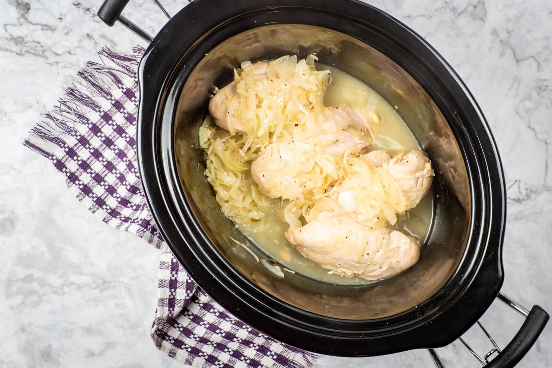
- Depth reading at the chicken breast at column 354, row 247?
A. 48 cm B. 25 cm
- A
- How far apart are the surface at column 30, row 280 and the chicken breast at column 354, row 247 in real space, point to point?
A. 34 cm B. 74 cm
- A
- Which is farther from the spot the photo was taken from, the surface at column 358, row 32 or the surface at column 30, row 280?
A. the surface at column 30, row 280 B. the surface at column 358, row 32
- A
- So is the surface at column 109, row 167 further from the camera than 30 cm, would you say?
A. Yes B. No
- A
- How far into the scene is the surface at column 290, row 213, counting from the camera?
A. 51 cm B. 34 cm
- A
